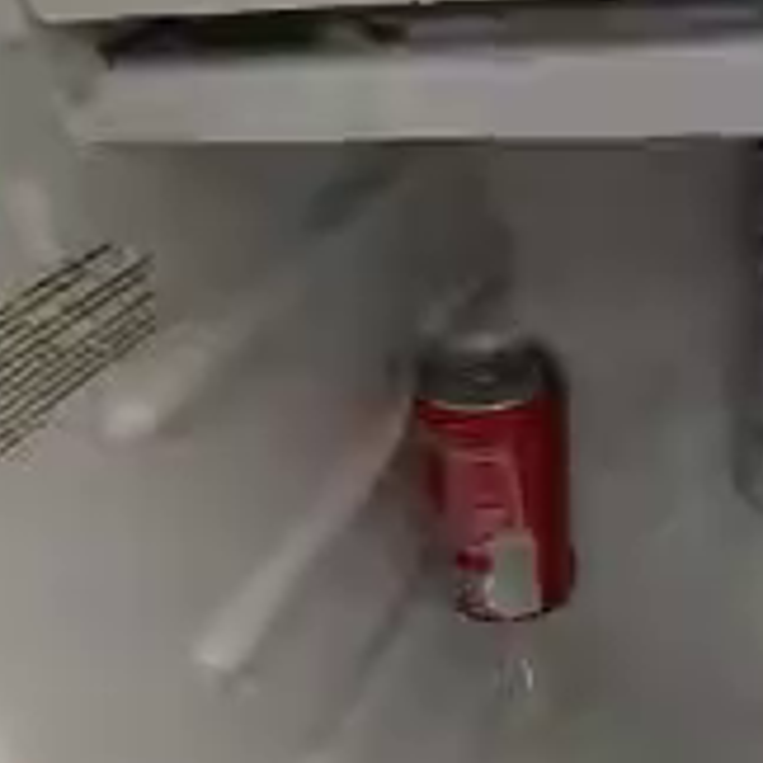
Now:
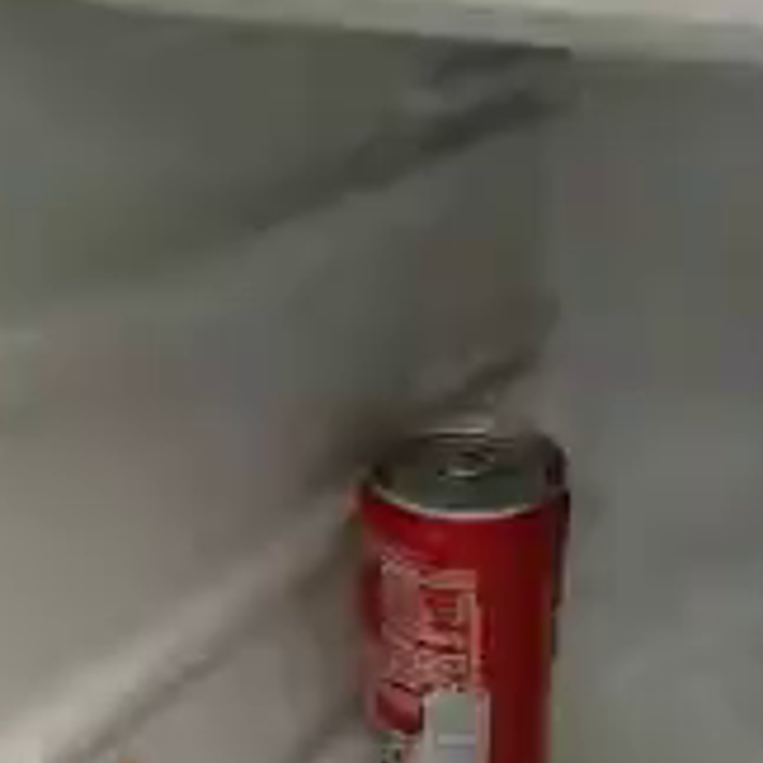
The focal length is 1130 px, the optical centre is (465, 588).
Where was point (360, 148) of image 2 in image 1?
[370, 159]
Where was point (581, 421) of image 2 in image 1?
[551, 319]
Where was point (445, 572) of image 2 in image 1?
[484, 450]
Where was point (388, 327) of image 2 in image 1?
[407, 281]
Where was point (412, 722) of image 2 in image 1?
[482, 564]
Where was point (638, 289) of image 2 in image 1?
[576, 211]
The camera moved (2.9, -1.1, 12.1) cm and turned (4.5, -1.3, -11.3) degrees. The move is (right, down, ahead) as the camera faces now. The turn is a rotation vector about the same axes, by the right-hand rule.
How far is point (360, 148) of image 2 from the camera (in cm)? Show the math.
In image 1: (370, 159)
Lens distortion: small
Corrected for the turn = (370, 159) rotated by (-4.5, 1.3, 11.3) degrees = (473, 250)
Parallax in x = 473 - 360 = 113 px
Pixels from centre = 473 - 465 = 8 px
Depth = (focal length * move right - pixels from centre * move ahead) / parallax = (1130 * 2.9 - 8 * 12.1) / 113 = (3277 - 96.8) / 113 = 3180.2 / 113 = 28.1 cm
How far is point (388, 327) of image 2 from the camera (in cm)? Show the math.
In image 1: (407, 281)
Lens distortion: small
Corrected for the turn = (407, 281) rotated by (-4.5, 1.3, 11.3) degrees = (485, 371)
Parallax in x = 485 - 388 = 97 px
Pixels from centre = 485 - 465 = 20 px
Depth = (focal length * move right - pixels from centre * move ahead) / parallax = (1130 * 2.9 - 20 * 12.1) / 97 = (3277 - 242) / 97 = 3035 / 97 = 31.3 cm
